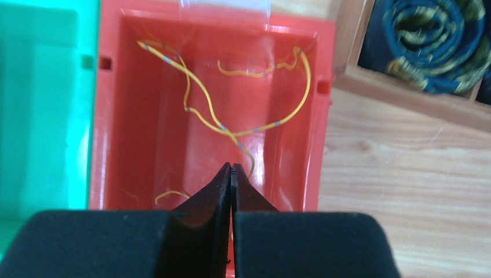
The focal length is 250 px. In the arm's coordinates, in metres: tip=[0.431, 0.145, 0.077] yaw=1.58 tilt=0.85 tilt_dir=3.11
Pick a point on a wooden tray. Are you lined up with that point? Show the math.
Wooden tray: at (457, 109)
Spot straight below the gripper: (233, 160)
Offset right in the image ≈ 0.152 m
Offset up in the image ≈ 0.039 m
Image right, in the arm's axes = (cos(yaw), sin(yaw)) = (cos(1.58), sin(1.58)) = (-0.009, 1.000)
Image up, in the arm's axes = (-sin(yaw), cos(yaw)) = (-1.000, -0.009)
Move = offset right × image right + offset up × image up = 0.152 × (-0.009, 1.000) + 0.039 × (-1.000, -0.009) = (-0.040, 0.152) m
Goal = tip + move = (0.431, 0.145) + (-0.040, 0.152) = (0.391, 0.297) m
Length of the move = √((-0.040)² + 0.152²) = 0.157 m
Lined up (within 0.02 m)? 0.157 ≥ 0.02, so no
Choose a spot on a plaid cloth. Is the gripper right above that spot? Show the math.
Plaid cloth: at (427, 43)
Spot straight below the gripper: (233, 160)
Offset right in the image ≈ 0.135 m
Offset up in the image ≈ 0.085 m
Image right, in the arm's axes = (cos(yaw), sin(yaw)) = (cos(1.58), sin(1.58)) = (-0.009, 1.000)
Image up, in the arm's axes = (-sin(yaw), cos(yaw)) = (-1.000, -0.009)
Move = offset right × image right + offset up × image up = 0.135 × (-0.009, 1.000) + 0.085 × (-1.000, -0.009) = (-0.086, 0.134) m
Goal = tip + move = (0.431, 0.145) + (-0.086, 0.134) = (0.345, 0.279) m
Length of the move = √((-0.086)² + 0.134²) = 0.159 m
Lined up (within 0.02 m)? 0.159 ≥ 0.02, so no
